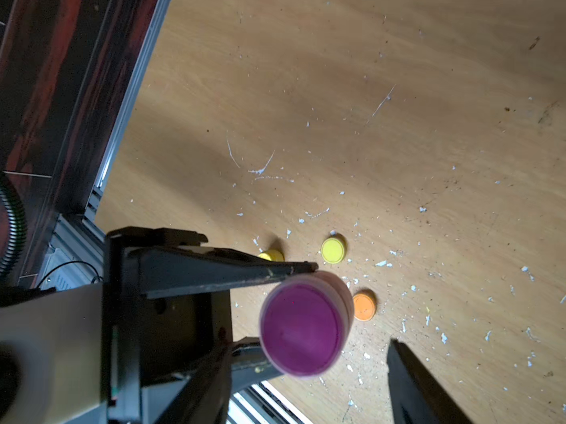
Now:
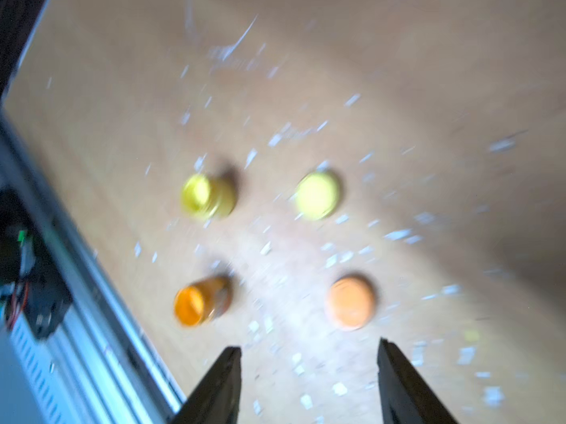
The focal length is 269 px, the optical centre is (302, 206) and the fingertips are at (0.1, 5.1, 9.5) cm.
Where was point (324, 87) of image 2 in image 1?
[324, 187]
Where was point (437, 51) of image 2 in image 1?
[382, 162]
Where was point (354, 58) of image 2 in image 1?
[338, 169]
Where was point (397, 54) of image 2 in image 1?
[362, 165]
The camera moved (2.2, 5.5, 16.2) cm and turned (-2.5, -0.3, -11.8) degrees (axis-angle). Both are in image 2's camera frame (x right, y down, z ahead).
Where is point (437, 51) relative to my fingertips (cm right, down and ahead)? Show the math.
Same point in image 1: (382, 162)
Lens distortion: small
With the camera's turn undone = (382, 162) rotated by (2.5, 0.3, 11.8) degrees = (393, 168)
Shift in y = 168 - 51 = 117 px
Pixels from centre = 168 - 206 = -38 px
Depth = (focal length * move down - pixels from centre * move ahead) / shift = (269 * 5.5 - (-38) * 16.2) / 117 = (1479.5 - (-615.6)) / 117 = 2095.1 / 117 = 17.9 cm
Right of the camera: about 9.0 cm
Down from the camera: about -9.6 cm
Offset = (right, down, depth) - fingertips = (9.0, -9.6, 17.9) - (0.1, 5.1, 9.5) = (8.9, -14.7, 8.4) cm
Would the fingertips close on that exact spot? no
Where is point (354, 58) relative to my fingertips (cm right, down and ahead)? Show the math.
Same point in image 1: (338, 169)
Lens distortion: small
With the camera's turn undone = (338, 169) rotated by (2.5, 0.3, 11.8) degrees = (348, 165)
Shift in y = 165 - 58 = 107 px
Pixels from centre = 165 - 206 = -41 px
Depth = (focal length * move down - pixels from centre * move ahead) / shift = (269 * 5.5 - (-41) * 16.2) / 107 = (1479.5 - (-664.2)) / 107 = 2143.7 / 107 = 20.0 cm
Right of the camera: about 3.9 cm
Down from the camera: about -10.3 cm
Offset = (right, down, depth) - fingertips = (3.9, -10.3, 20.0) - (0.1, 5.1, 9.5) = (3.8, -15.4, 10.5) cm
Would the fingertips close on that exact spot? no
